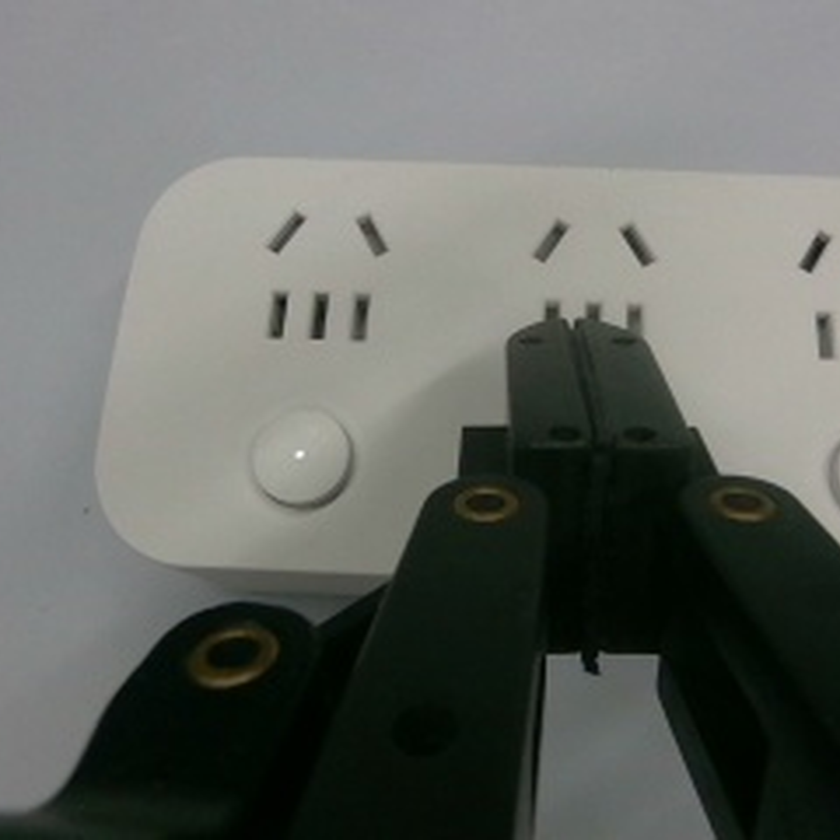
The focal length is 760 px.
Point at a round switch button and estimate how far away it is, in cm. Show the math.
Position in the image: (302, 446)
Edge pixels: (253, 458), (351, 458)
Apparent size = 351 - 253 = 98 px
Actual size ≈ 1.4 cm
Distance from the camera = focal length · actual size / apparent size = 760 · 1.4 / 98 = 10.9 cm
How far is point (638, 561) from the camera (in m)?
0.083
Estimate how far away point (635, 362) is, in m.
0.093
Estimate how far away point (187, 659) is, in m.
0.061
